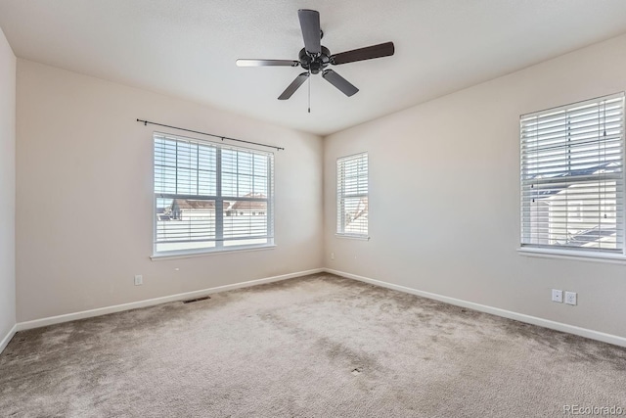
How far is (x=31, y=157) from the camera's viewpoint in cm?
274

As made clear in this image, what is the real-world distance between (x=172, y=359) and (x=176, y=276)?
1.64 metres

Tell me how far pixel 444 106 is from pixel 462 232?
1625 millimetres

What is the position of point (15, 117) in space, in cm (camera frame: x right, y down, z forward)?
(-288, -88, 265)

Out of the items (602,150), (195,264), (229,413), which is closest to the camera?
(229,413)

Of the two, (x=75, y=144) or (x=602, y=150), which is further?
(x=75, y=144)

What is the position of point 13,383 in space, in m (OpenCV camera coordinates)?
(-2.02, 1.17, 1.84)

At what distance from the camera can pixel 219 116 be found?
3.99 m

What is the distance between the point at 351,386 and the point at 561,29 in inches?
127

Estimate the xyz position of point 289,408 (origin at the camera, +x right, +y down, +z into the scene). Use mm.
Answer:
(-142, 1184, 1623)

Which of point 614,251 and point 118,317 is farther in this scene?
point 118,317

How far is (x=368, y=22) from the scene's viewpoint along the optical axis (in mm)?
2162

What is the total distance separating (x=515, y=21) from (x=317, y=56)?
1.58m

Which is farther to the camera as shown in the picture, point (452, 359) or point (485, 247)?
point (485, 247)

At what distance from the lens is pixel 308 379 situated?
1904 millimetres

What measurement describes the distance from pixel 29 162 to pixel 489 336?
4.76 m

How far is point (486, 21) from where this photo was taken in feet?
7.03

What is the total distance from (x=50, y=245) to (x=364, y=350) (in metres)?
3.29

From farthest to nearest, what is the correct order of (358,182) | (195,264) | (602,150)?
1. (358,182)
2. (195,264)
3. (602,150)

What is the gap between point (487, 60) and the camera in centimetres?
270

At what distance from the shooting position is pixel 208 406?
1.63 meters

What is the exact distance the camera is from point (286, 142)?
15.7 feet

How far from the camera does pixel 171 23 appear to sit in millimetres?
2193
